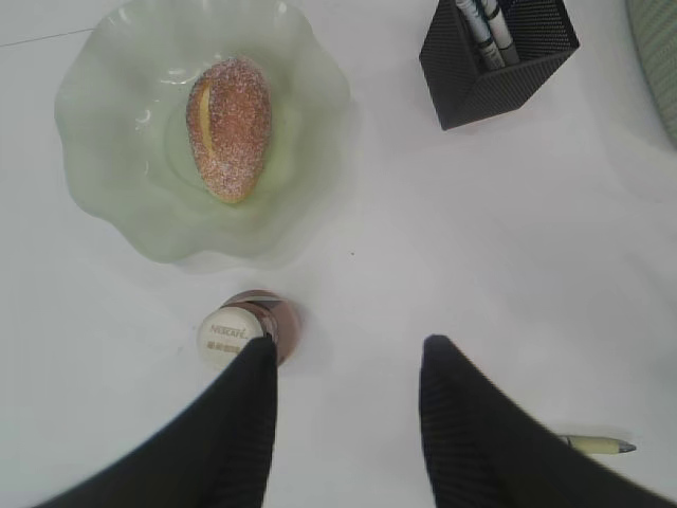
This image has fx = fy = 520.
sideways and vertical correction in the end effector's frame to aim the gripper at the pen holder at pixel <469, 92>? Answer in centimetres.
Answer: right 8.8 centimetres / up 3.5 centimetres
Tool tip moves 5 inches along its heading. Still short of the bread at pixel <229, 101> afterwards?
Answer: yes
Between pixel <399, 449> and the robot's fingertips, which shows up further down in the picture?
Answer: pixel <399, 449>
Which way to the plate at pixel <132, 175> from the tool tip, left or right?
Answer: left
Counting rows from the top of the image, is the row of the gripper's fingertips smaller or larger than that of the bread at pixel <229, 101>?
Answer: larger
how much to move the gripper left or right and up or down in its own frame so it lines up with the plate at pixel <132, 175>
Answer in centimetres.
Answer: left 17.1 centimetres / down 3.2 centimetres
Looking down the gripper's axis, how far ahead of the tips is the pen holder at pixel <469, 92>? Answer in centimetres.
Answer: approx. 28.2 centimetres
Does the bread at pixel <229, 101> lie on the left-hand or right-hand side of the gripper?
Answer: left
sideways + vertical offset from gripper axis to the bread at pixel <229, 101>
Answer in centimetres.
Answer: left 8.5 centimetres / up 2.8 centimetres
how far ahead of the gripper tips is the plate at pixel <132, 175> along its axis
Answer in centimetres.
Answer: approx. 30.9 centimetres
